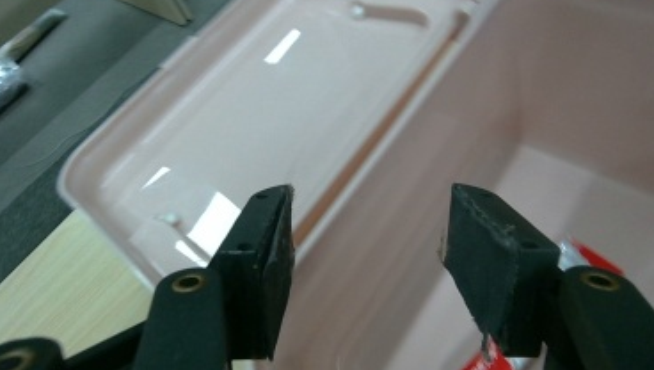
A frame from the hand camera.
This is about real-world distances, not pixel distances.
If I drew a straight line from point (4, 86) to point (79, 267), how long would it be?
approx 1.786 m
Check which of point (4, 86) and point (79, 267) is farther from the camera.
Point (4, 86) is more distant.
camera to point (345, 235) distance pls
I'd estimate 0.156 m.
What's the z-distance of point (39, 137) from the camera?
Roughly 1.466 m from the viewpoint.
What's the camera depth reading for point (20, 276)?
That's 0.325 m.
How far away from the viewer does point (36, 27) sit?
Depth: 1.802 m.
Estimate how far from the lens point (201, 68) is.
About 0.269 m from the camera.
